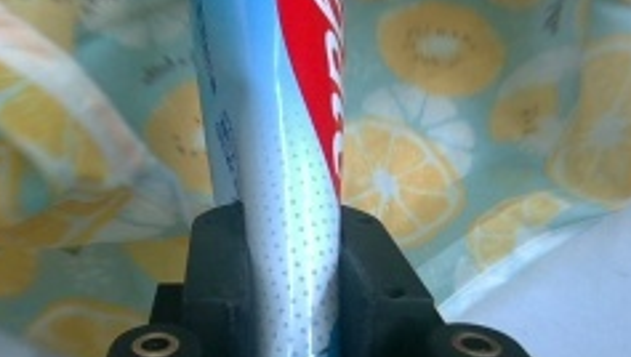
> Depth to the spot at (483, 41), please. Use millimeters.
235
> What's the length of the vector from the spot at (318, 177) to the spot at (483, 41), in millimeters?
165
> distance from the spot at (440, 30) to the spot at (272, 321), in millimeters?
177
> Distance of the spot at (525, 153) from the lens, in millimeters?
217
